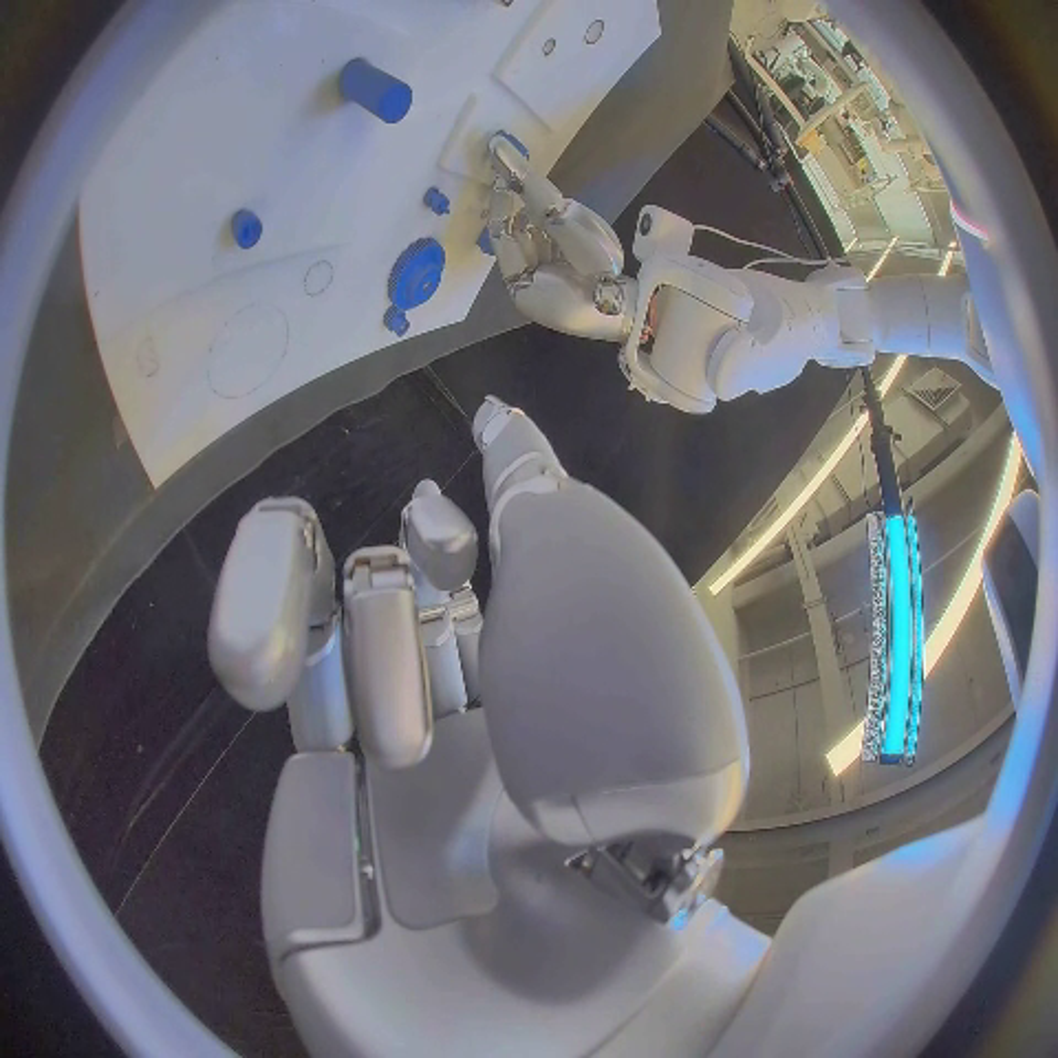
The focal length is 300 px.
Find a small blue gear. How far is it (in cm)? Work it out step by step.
Location: (417, 274)
Edges: (399, 308), (434, 239)
Size in pixels = √((434 − 399)² + (308 − 239)²) = 77 px
Actual size ≈ 6.0 cm
Distance = focal length × actual size / size in pixels = 300 × 6.0 / 77 = 23.4 cm
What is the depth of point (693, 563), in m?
1.153
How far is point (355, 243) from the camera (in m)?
0.156
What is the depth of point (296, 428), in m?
0.251
